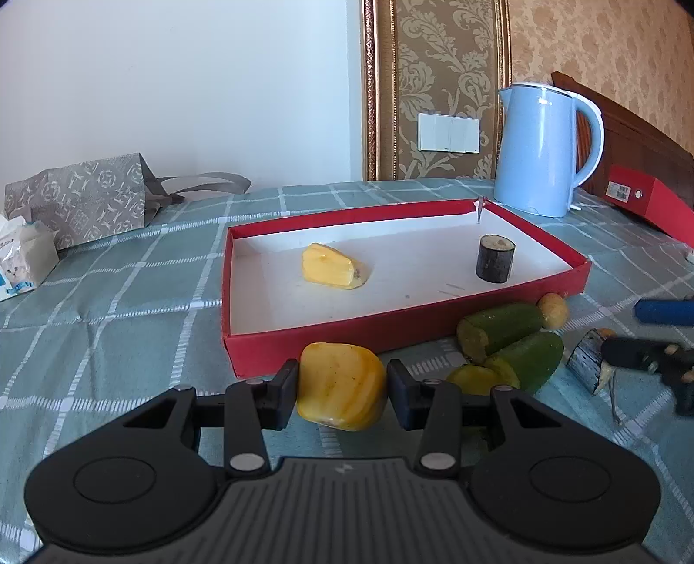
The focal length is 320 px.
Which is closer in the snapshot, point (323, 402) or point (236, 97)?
point (323, 402)

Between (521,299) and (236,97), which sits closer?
(521,299)

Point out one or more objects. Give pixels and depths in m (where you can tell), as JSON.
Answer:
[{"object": "small round tan fruit", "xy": [553, 310], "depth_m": 0.209}, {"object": "yellow wedge", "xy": [333, 273], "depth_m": 0.262}, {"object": "grey patterned bag", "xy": [86, 198], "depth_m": 0.370}, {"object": "yellow fruit chunk", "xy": [341, 386], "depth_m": 0.129}, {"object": "light blue kettle", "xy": [541, 151], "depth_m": 0.449}, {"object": "red tray", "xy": [347, 335]}]

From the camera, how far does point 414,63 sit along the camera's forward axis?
0.601 m

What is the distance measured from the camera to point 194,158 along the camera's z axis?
0.664 metres

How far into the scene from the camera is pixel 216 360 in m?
0.198

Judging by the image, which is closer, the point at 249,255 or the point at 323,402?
the point at 323,402

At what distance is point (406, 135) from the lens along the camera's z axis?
0.679 m

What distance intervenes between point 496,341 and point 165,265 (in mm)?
329

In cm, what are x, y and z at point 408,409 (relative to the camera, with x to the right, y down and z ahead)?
(2.0, 4.1, 9.8)

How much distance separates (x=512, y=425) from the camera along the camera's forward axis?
0.226 feet

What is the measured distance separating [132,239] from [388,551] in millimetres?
493

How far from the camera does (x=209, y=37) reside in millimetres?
534

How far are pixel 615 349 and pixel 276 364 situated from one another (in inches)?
7.89

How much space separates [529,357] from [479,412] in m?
0.088

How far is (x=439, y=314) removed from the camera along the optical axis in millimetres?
197

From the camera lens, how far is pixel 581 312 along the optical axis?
0.788 ft

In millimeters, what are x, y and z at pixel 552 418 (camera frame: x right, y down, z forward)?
(56, 36, 70)
